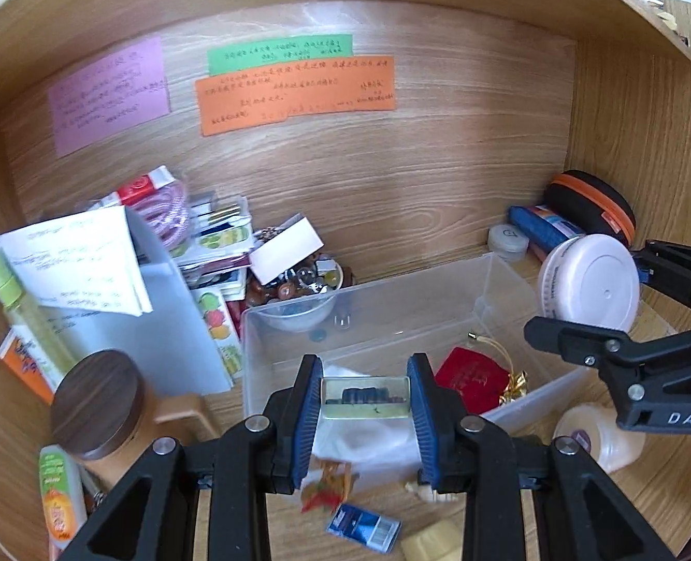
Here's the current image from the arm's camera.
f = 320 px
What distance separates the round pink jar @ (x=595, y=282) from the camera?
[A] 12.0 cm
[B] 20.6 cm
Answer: A
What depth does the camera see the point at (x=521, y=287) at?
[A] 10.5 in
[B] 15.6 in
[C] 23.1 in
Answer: A
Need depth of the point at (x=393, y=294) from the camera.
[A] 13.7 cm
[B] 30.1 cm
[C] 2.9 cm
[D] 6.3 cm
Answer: B
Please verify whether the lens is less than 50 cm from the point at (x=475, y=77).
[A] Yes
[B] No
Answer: A
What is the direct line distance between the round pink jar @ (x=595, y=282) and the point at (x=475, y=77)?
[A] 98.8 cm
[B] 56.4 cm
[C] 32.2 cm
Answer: C
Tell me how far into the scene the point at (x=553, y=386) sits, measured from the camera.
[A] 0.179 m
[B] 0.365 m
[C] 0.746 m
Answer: A
